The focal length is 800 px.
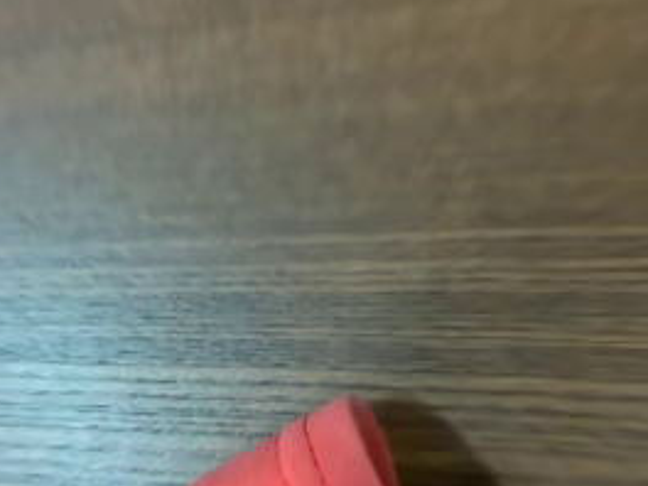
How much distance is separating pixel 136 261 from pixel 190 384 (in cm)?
2.7

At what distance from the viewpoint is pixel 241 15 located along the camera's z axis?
164 millimetres

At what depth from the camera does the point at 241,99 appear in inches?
6.30

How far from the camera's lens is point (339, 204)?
14.8cm

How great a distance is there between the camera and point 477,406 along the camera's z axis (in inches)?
5.18

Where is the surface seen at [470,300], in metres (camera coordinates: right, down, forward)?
(0.025, 0.010, 0.136)

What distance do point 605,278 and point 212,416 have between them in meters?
0.07

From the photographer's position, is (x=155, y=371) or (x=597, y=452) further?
(x=155, y=371)

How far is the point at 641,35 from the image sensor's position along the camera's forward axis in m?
0.14

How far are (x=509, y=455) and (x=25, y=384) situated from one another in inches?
3.76

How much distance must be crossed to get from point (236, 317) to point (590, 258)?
0.07 metres

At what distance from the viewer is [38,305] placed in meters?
0.17

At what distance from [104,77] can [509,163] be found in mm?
87

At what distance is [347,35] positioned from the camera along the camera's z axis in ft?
0.51

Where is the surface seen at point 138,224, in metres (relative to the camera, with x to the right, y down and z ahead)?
(-0.036, -0.004, 0.162)

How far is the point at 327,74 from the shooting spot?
0.15 m

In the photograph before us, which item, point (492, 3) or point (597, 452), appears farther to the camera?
point (492, 3)

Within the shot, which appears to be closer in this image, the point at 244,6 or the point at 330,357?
the point at 330,357

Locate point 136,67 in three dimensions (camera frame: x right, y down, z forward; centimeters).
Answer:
(-3.8, -3.6, 17.0)

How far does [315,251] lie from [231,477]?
4.2 cm

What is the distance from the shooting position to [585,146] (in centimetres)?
13.5
